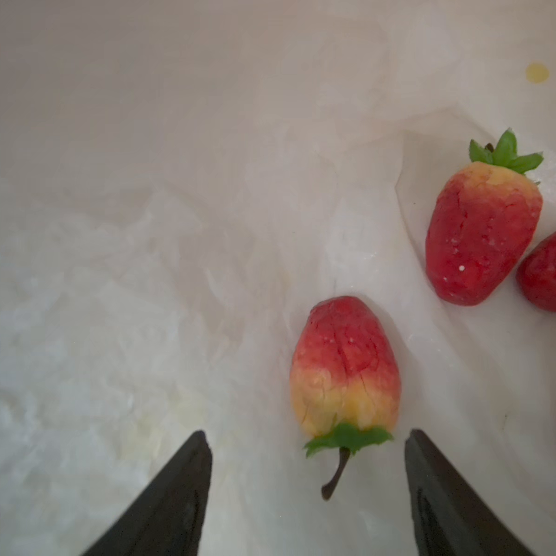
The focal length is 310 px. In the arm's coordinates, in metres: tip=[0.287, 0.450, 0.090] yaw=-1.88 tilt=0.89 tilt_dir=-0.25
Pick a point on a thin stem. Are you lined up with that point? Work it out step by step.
Thin stem: pixel (336, 474)
Spot straight below the gripper: (311, 440)
Error right in the picture ≈ 0.011 m
Error up in the picture ≈ -0.013 m
Picture right, in the arm's axes = (cos(yaw), sin(yaw)) = (cos(-1.88), sin(-1.88)) = (-0.304, -0.953)
Picture up, in the arm's axes = (-sin(yaw), cos(yaw)) = (0.953, -0.304)
Move = error right × picture right + error up × picture up = 0.011 × (-0.304, -0.953) + (-0.013) × (0.953, -0.304) = (-0.016, -0.007) m
Goal = tip + move = (0.287, 0.450) + (-0.016, -0.007) = (0.271, 0.443) m
Length of the move = √((-0.016)² + (-0.007)²) = 0.017 m
Lined up (within 0.02 m)? 0.017 < 0.02, so yes
